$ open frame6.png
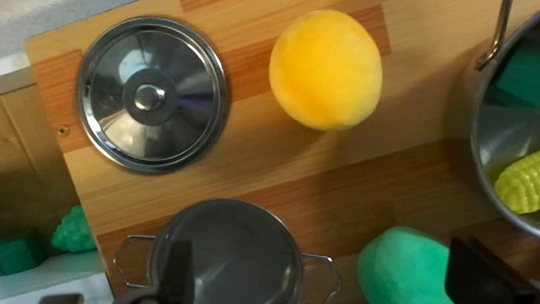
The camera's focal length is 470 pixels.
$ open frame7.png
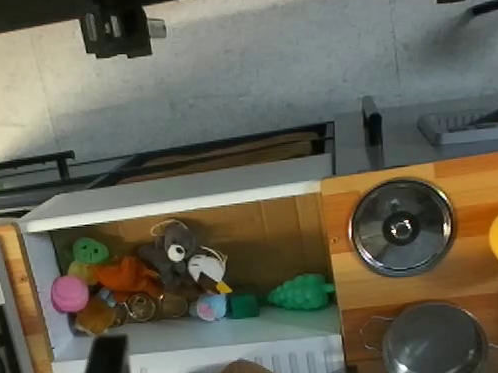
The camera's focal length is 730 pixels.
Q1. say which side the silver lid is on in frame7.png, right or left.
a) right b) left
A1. a)

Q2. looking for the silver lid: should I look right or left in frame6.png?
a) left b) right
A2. a)

